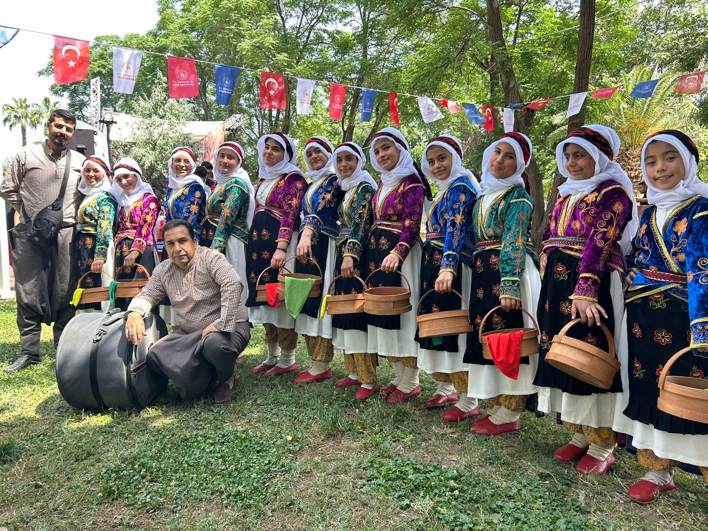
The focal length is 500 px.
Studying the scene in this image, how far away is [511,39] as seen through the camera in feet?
39.7

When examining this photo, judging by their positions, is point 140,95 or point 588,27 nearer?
point 588,27

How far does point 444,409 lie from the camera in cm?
401

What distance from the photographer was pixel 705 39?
22.0ft

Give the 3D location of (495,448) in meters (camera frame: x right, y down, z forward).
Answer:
(0.91, 1.18, 3.27)

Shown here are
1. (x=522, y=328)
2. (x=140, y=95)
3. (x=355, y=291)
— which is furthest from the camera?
(x=140, y=95)

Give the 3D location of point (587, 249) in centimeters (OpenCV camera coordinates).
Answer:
(132, -9, 288)

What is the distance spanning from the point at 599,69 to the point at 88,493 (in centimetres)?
1176

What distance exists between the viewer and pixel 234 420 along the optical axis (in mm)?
3759

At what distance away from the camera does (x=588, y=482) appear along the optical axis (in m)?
2.87

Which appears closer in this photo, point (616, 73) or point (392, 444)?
point (392, 444)

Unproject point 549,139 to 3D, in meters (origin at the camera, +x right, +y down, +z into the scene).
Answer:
(5.74, -3.69, 14.88)

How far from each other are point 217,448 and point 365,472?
970mm

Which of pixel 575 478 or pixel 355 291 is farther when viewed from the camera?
pixel 355 291

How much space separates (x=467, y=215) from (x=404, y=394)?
1.57 metres

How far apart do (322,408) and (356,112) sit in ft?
54.1

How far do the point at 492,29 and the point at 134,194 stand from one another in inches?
338

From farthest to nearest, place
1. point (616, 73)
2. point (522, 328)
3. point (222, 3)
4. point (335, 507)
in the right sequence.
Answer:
1. point (222, 3)
2. point (616, 73)
3. point (522, 328)
4. point (335, 507)

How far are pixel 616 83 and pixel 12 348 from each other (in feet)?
51.4

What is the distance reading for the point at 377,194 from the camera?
410 cm

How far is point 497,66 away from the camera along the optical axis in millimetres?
10825

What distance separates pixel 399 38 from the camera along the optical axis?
15.5m

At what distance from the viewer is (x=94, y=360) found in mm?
3708
